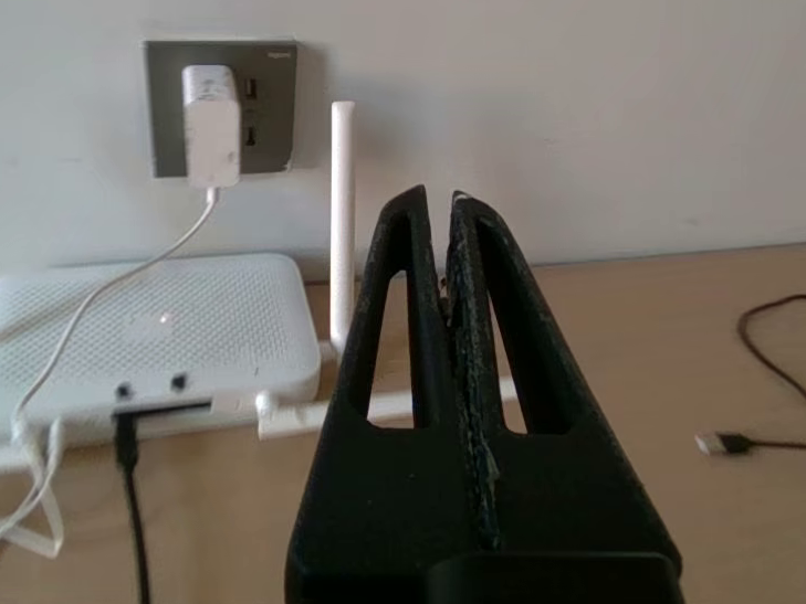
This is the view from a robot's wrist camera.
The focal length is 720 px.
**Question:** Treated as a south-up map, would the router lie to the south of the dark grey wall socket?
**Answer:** no

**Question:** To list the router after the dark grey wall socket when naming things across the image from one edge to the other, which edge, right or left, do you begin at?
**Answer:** right

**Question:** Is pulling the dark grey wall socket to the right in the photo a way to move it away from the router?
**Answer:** yes

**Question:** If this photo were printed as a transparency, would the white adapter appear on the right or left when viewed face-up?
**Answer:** left

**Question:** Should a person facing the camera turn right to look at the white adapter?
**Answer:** yes

